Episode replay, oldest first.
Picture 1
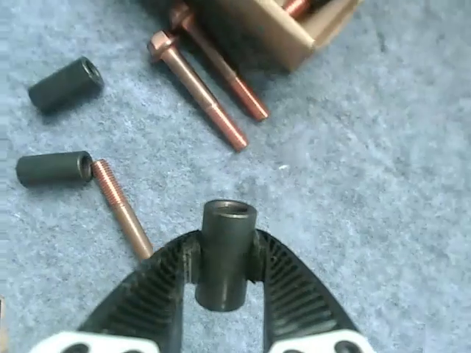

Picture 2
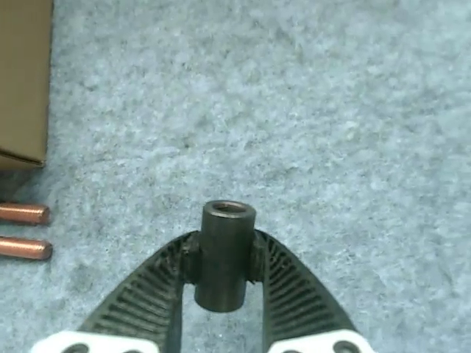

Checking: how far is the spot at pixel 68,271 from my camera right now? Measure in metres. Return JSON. {"result_m": 0.177}
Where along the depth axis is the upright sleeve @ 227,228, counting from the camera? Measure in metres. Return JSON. {"result_m": 0.107}
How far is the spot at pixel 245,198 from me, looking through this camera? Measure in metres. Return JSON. {"result_m": 0.164}
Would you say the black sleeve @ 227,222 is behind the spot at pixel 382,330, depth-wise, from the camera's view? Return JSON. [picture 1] {"result": false}
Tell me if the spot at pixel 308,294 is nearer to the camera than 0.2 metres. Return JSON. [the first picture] {"result": true}
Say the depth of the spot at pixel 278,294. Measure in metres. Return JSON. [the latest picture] {"result_m": 0.091}
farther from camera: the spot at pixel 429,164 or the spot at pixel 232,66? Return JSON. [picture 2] {"result": "spot at pixel 232,66"}
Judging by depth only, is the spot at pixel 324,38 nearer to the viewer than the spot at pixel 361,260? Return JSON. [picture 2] {"result": false}
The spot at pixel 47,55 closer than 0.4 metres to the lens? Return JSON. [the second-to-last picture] {"result": true}
